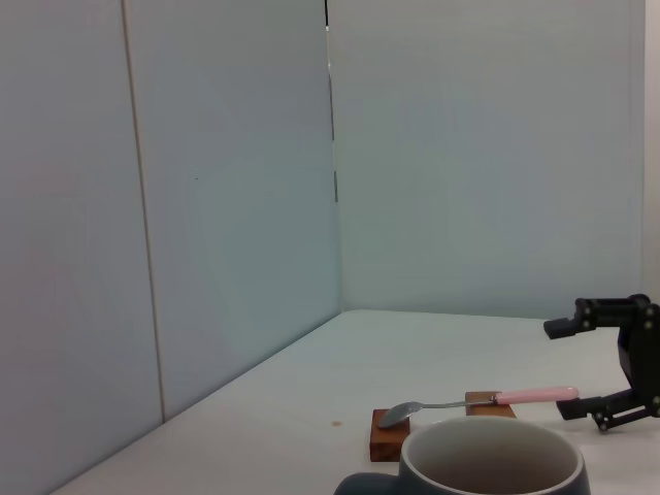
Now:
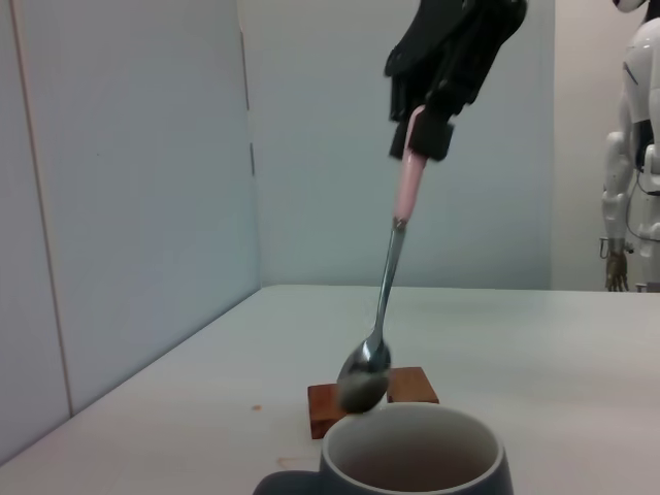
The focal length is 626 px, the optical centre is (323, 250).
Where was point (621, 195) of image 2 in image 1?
out of view
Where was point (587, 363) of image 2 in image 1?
out of view
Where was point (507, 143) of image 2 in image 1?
[594, 171]
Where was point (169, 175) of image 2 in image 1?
[258, 200]
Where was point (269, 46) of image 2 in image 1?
[354, 79]
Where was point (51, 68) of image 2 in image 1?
[157, 101]
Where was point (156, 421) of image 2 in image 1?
[240, 430]
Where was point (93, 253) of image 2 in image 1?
[188, 270]
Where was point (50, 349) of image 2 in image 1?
[147, 357]
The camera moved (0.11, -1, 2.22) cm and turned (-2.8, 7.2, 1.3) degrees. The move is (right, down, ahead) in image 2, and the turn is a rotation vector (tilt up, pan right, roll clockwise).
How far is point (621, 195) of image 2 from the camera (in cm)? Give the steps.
In image 1: out of view, so can't triangulate
Depth ~ 283.8 cm
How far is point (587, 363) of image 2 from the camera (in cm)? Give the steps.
In image 1: out of view, so can't triangulate
Depth ~ 62.6 cm
